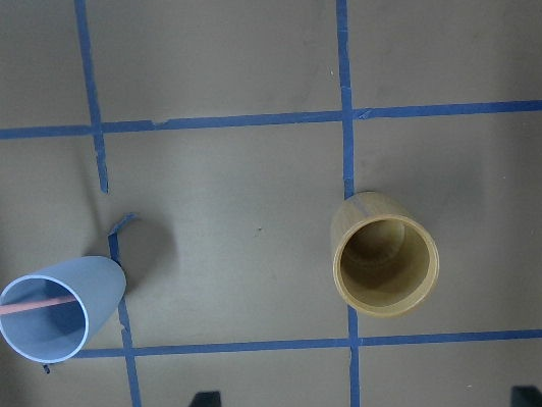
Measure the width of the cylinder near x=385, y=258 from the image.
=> 8.1 cm.
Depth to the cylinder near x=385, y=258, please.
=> 48.3 cm.
